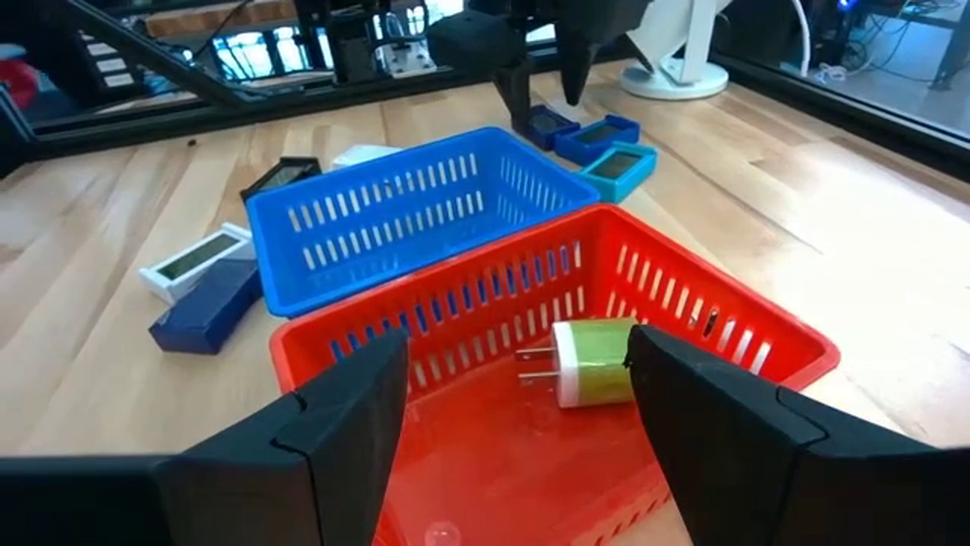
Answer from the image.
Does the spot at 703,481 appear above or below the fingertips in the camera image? The spot at 703,481 appears below the fingertips in the camera image.
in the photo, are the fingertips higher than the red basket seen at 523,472 Yes.
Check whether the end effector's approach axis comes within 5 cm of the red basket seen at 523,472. No
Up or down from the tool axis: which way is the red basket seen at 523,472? Go down.
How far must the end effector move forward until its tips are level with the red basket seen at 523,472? Around 5.3 cm forward.
